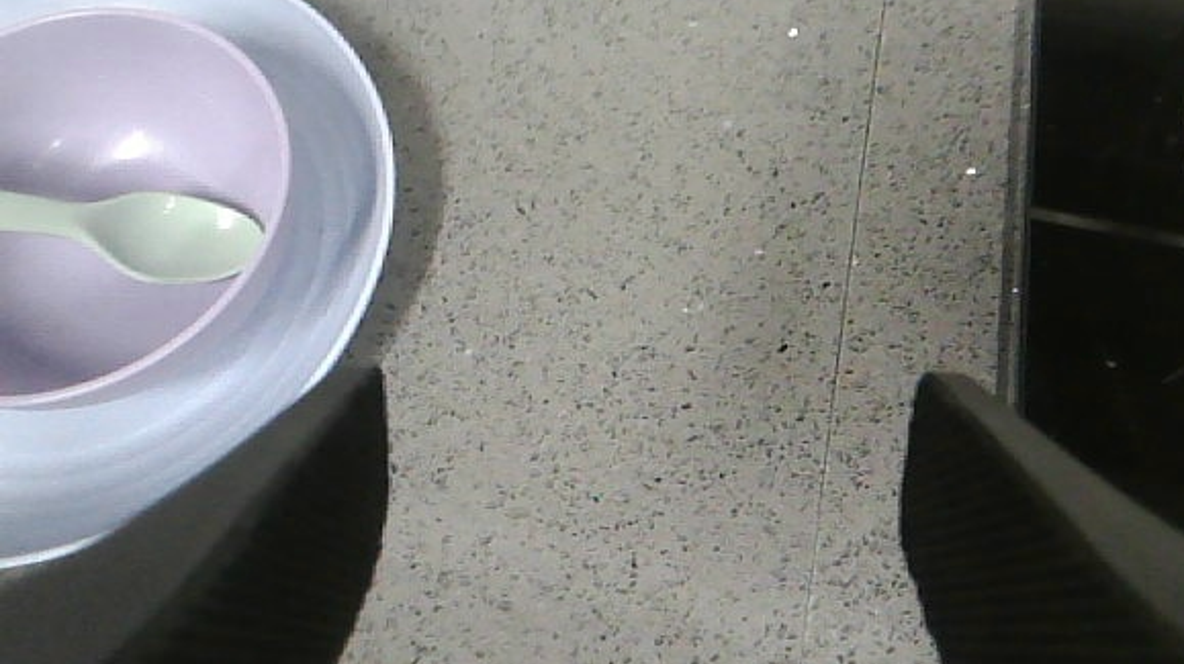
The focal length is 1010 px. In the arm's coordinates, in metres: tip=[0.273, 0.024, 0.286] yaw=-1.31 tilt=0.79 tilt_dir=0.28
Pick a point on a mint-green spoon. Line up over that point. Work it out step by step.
Mint-green spoon: at (160, 238)
Where the gripper would land: (652, 569)
Offset right in the picture ≈ -0.168 m
Offset up in the picture ≈ 0.104 m
Picture right, in the arm's axes = (cos(yaw), sin(yaw)) = (cos(-1.31), sin(-1.31)) = (0.258, -0.966)
Picture up, in the arm's axes = (-sin(yaw), cos(yaw)) = (0.966, 0.258)
Move = offset right × picture right + offset up × picture up = -0.168 × (0.258, -0.966) + 0.104 × (0.966, 0.258) = (0.057, 0.189) m
Target = tip + move = (0.273, 0.024) + (0.057, 0.189) = (0.330, 0.213) m
Distance to move = √(0.057² + 0.189²) = 0.197 m
Lined up already (within 0.02 m)? 0.197 ≥ 0.02, so no
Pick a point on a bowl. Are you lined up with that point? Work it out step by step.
Bowl: at (129, 101)
Where the gripper would land: (652, 569)
Offset right in the picture ≈ -0.191 m
Offset up in the picture ≈ 0.158 m
Picture right, in the arm's axes = (cos(yaw), sin(yaw)) = (cos(-1.31), sin(-1.31)) = (0.258, -0.966)
Picture up, in the arm's axes = (-sin(yaw), cos(yaw)) = (0.966, 0.258)
Move = offset right × picture right + offset up × picture up = -0.191 × (0.258, -0.966) + 0.158 × (0.966, 0.258) = (0.103, 0.225) m
Target = tip + move = (0.273, 0.024) + (0.103, 0.225) = (0.376, 0.249) m
Distance to move = √(0.103² + 0.225²) = 0.247 m
Lined up (within 0.02 m)? 0.247 ≥ 0.02, so no
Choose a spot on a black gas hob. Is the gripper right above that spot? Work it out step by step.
Black gas hob: at (1166, 370)
Where the gripper would land: (652, 569)
Offset right in the picture ≈ 0.176 m
Offset up in the picture ≈ 0.068 m
Picture right, in the arm's axes = (cos(yaw), sin(yaw)) = (cos(-1.31), sin(-1.31)) = (0.258, -0.966)
Picture up, in the arm's axes = (-sin(yaw), cos(yaw)) = (0.966, 0.258)
Move = offset right × picture right + offset up × picture up = 0.176 × (0.258, -0.966) + 0.068 × (0.966, 0.258) = (0.111, -0.152) m
Target = tip + move = (0.273, 0.024) + (0.111, -0.152) = (0.384, -0.128) m
Distance to move = √(0.111² + (-0.152)²) = 0.188 m
Lined up (within 0.02 m)? 0.188 ≥ 0.02, so no
